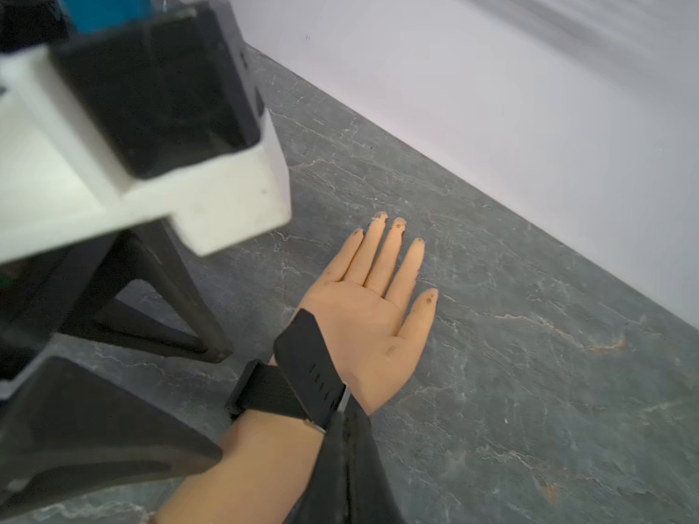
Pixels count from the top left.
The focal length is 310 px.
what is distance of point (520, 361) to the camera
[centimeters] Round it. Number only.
29
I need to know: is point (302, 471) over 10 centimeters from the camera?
yes
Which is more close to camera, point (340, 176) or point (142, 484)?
point (142, 484)
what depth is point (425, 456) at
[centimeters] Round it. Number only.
22
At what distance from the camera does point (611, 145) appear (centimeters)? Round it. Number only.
36
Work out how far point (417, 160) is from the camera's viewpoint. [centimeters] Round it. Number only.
44
